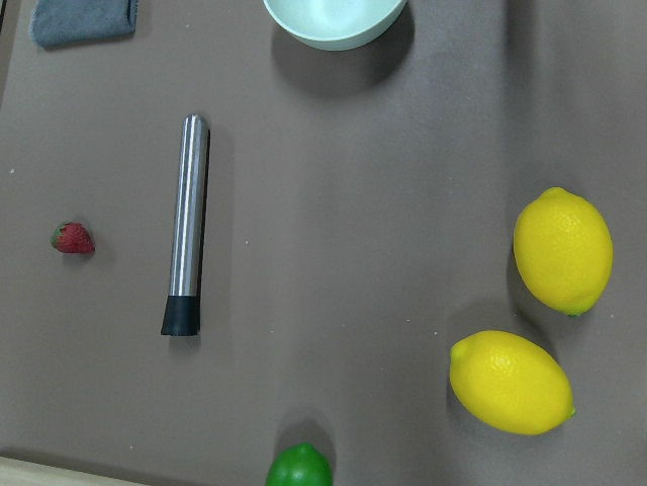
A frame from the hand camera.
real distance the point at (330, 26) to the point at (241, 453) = 39.2cm
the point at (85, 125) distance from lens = 49.0cm
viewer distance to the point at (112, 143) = 47.9cm
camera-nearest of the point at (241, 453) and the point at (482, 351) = The point at (482, 351)
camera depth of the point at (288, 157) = 43.4cm
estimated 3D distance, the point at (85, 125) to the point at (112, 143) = 4.1cm
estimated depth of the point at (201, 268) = 43.9cm
